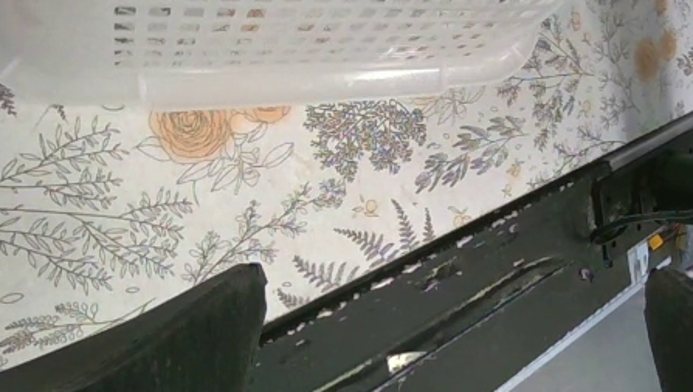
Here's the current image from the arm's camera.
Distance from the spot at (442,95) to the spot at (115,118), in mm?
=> 196
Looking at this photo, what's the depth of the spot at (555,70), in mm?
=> 480
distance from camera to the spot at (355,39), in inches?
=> 11.2
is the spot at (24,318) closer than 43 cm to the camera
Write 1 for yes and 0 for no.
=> 1
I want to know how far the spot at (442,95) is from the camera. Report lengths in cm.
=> 42.1
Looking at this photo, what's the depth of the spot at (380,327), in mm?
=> 411
